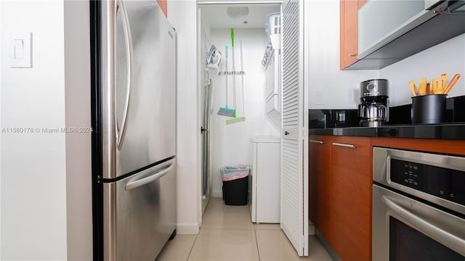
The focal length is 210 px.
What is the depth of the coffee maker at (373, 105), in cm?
142.0
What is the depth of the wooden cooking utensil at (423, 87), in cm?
114.3
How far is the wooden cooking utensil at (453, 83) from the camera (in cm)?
105.2
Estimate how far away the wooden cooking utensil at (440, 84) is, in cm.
107.6
